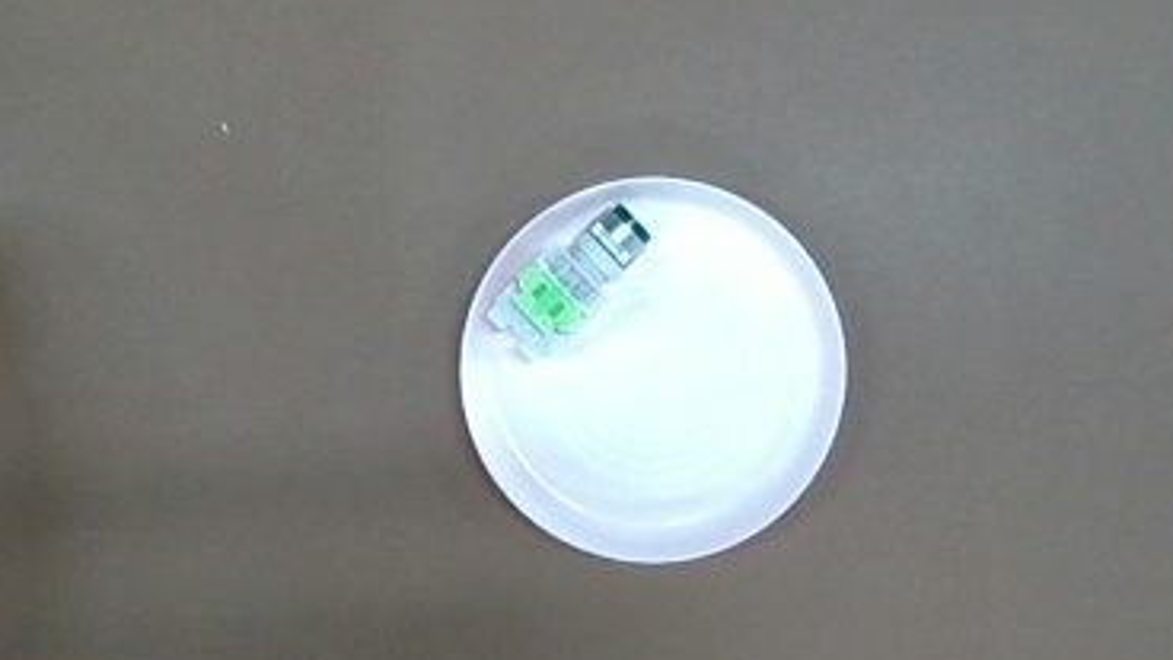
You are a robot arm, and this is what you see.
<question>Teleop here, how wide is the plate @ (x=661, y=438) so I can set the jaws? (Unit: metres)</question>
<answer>About 0.186 metres, judging by the image.</answer>
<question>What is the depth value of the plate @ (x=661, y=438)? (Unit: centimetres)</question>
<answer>The plate @ (x=661, y=438) sits about 60.8 centimetres away.</answer>
